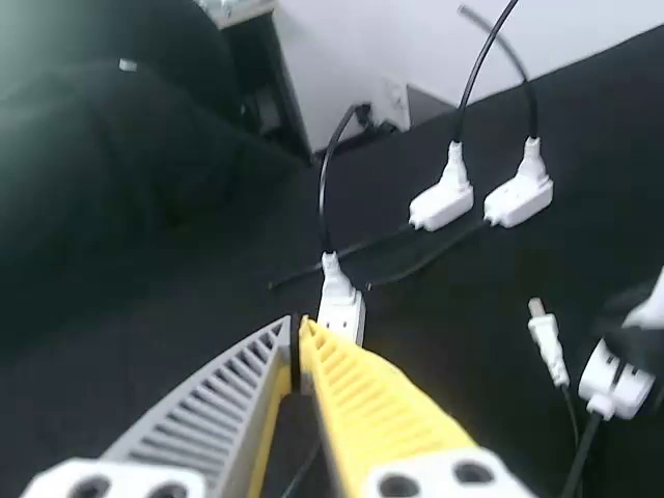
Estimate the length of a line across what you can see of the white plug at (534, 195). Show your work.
Real size ≈ 3.4 cm
Opposite edges: (511, 179), (547, 205)
Apparent size = √((547 − 511)² + (205 − 179)²) = 44 px
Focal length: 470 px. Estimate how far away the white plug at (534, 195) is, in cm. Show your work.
Distance = focal length × real size ÷ apparent size = 470 × 3.4 ÷ 44 = 36.3 cm
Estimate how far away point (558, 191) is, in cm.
38.6
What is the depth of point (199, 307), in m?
0.385
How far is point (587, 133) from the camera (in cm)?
43.4
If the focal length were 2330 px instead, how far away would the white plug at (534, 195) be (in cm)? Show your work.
Distance = focal length × real size ÷ apparent size = 2330 × 3.4 ÷ 44 = 180.0 cm
